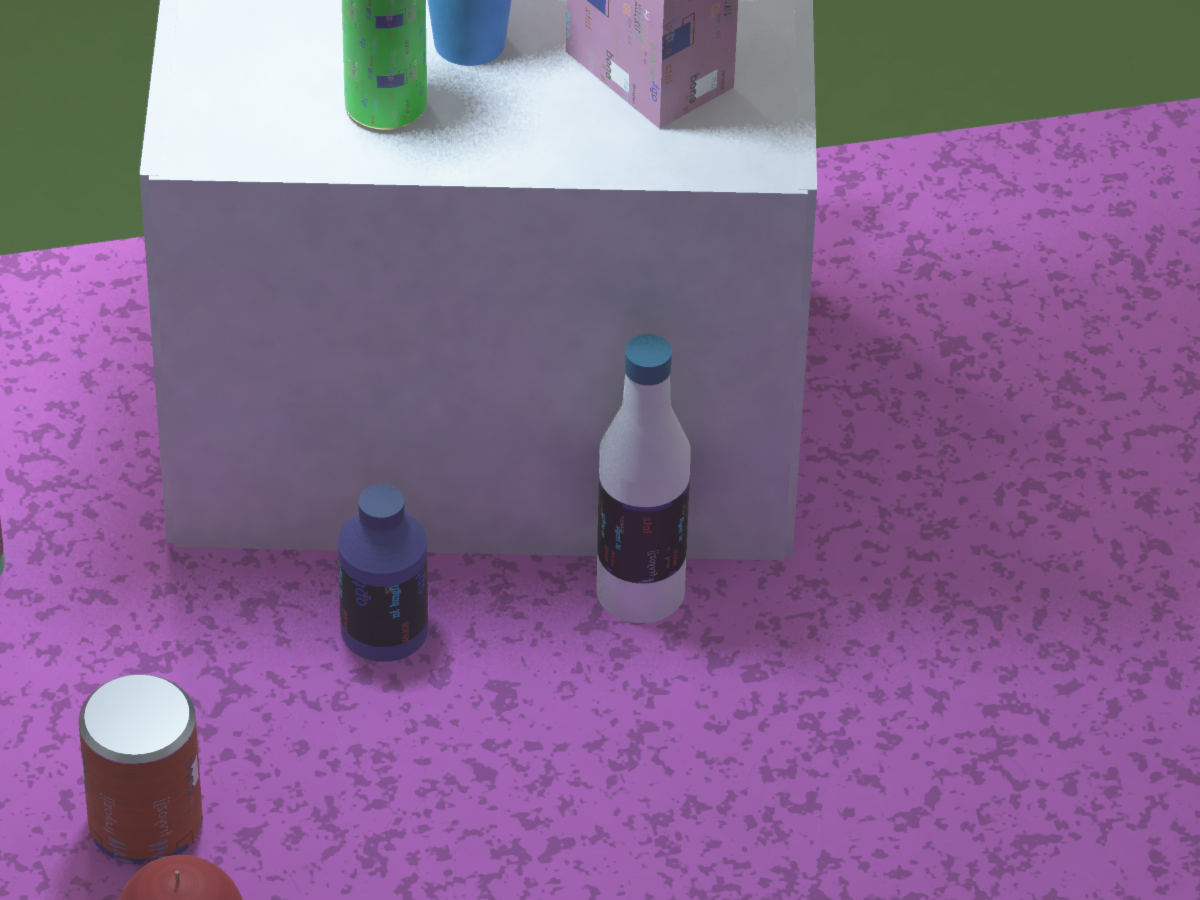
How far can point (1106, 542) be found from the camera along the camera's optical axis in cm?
331.4

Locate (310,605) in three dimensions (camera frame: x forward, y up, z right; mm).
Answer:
(3263, -105, -196)

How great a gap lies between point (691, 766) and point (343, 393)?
1.103 ft

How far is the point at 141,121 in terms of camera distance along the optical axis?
189.25 inches

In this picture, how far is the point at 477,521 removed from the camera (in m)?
3.274

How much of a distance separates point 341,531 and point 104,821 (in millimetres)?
257

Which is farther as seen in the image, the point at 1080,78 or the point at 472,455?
the point at 1080,78

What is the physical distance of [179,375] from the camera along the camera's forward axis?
10.420 feet

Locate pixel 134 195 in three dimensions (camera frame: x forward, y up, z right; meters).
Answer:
(4.733, 0.250, -0.456)

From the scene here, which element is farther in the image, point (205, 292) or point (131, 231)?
point (131, 231)

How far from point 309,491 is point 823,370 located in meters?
0.402

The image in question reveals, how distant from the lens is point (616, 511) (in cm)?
318.5

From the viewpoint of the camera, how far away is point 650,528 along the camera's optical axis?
3.188 metres

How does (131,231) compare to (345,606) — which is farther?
(131,231)

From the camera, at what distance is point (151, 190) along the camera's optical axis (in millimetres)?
3055

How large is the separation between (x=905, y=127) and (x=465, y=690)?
5.652 ft

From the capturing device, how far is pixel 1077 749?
318.6cm
